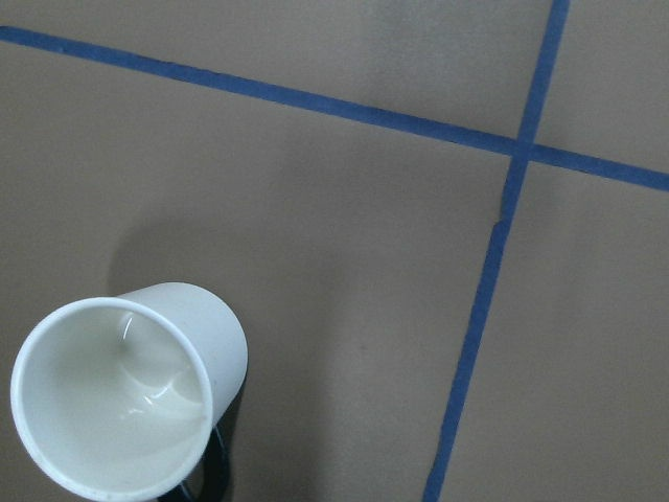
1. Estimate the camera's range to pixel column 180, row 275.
The depth is 304mm.
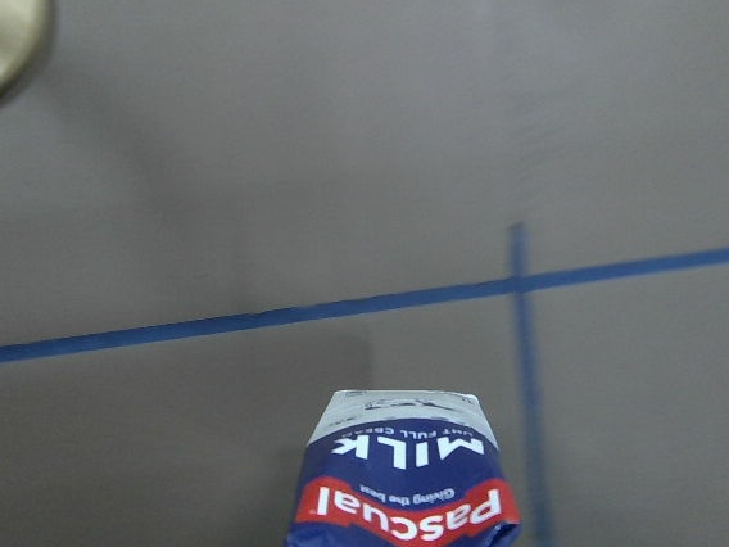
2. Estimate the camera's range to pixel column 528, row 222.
The depth is 365mm.
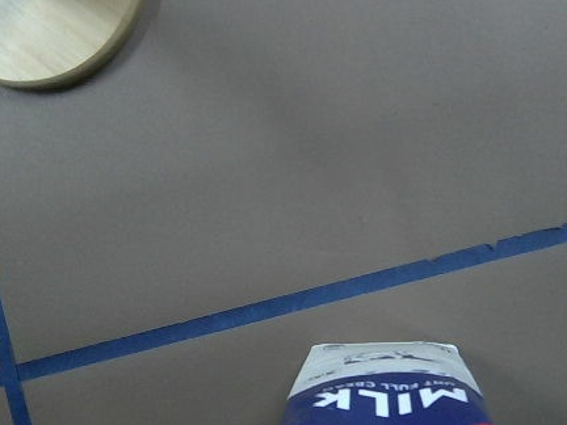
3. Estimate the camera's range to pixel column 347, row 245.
The depth is 318mm.
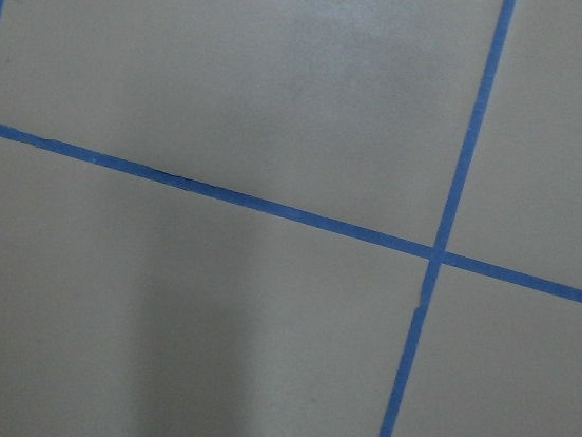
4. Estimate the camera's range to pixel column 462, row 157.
The depth is 396mm.
